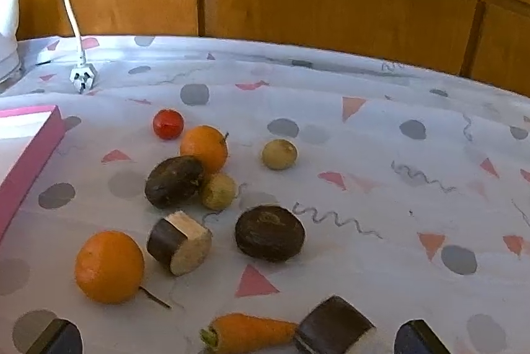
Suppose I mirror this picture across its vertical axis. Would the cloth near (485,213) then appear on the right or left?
left
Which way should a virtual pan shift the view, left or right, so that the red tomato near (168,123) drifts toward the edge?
right
